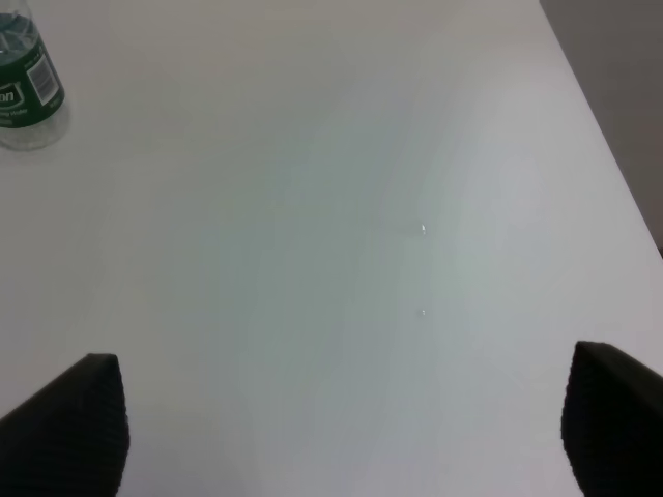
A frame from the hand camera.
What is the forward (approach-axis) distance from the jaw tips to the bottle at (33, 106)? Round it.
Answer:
Close to 34 centimetres.
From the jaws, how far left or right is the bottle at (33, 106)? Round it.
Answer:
It comes to 21 centimetres to the left.
